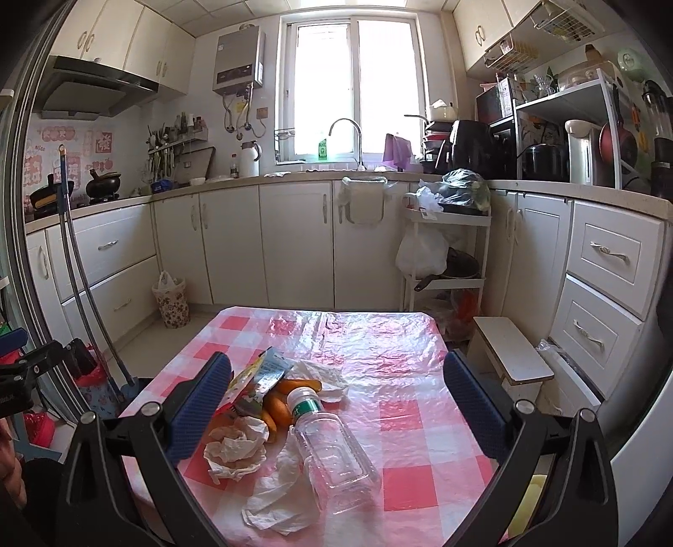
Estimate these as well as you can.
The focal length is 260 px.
<question>Compute the depth of the plastic bottle located at x=332, y=450 in camera coordinates. I need it in centimeters. Digits only.</question>
<answer>20.4</answer>
<question>Compute the depth of point x=231, y=217 in camera coordinates. I need it in centimeters. Digits only.</question>
<answer>126.8</answer>
<question>Compute the depth of point x=488, y=282 in camera coordinates. I need it in centimeters. Digits only.</question>
<answer>105.8</answer>
<question>Compute the depth of point x=155, y=159 in camera coordinates. I need it in centimeters. Digits only.</question>
<answer>148.3</answer>
<question>Compute the depth of point x=414, y=187 in camera coordinates. I need it in centimeters. Digits only.</question>
<answer>114.4</answer>
